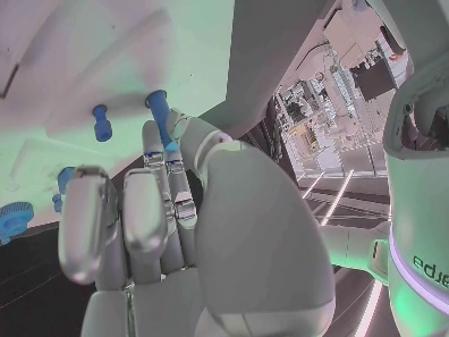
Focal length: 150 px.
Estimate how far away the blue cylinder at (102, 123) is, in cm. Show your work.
Real span ≈ 2.4 cm
Opposite edges: (101, 104), (103, 141)
Apparent span = √((103 − 101)² + (141 − 104)²) = 37 px
Depth = focal length × real span / apparent span = 150 × 2.4 / 37 = 9.7 cm
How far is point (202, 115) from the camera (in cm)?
23.7
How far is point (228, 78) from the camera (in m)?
0.185
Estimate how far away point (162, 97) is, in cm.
12.3
